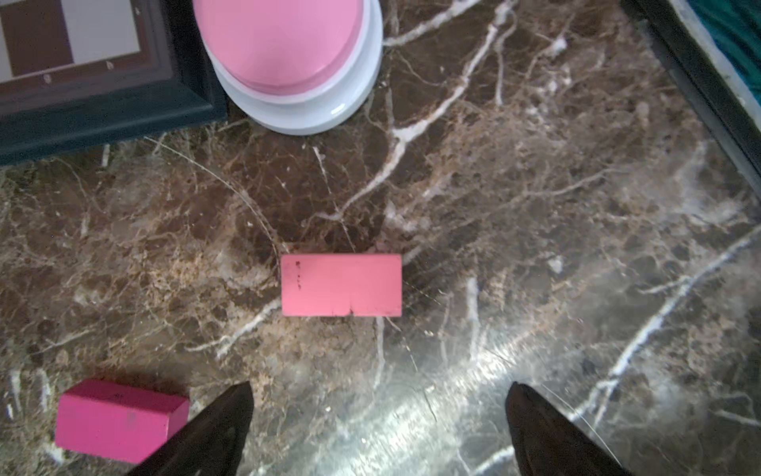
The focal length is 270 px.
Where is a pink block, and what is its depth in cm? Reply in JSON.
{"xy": [341, 285], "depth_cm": 13.3}
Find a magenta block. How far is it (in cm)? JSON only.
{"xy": [119, 421], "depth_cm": 14.0}
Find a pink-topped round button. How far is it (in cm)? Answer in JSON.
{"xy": [287, 54], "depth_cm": 11.1}
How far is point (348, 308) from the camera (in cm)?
13.3
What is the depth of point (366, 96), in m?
0.140
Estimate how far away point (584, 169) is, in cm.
14.2
